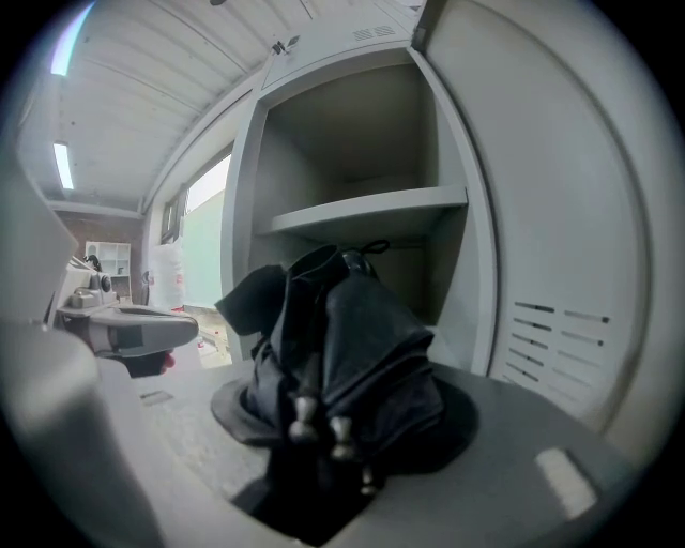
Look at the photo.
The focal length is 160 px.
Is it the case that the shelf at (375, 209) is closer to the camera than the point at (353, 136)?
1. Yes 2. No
1
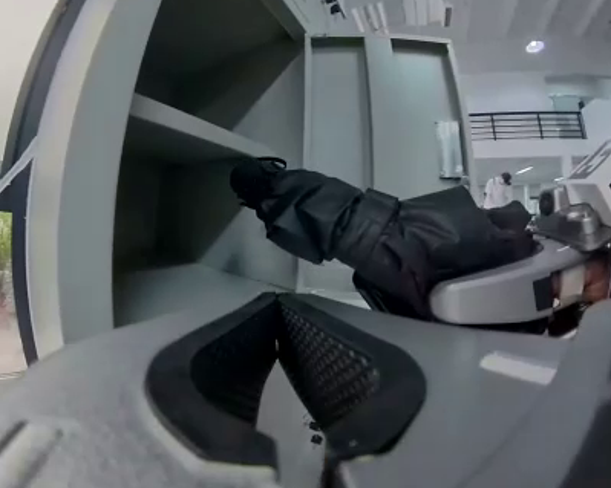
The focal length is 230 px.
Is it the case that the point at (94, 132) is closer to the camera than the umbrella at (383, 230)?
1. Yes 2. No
1
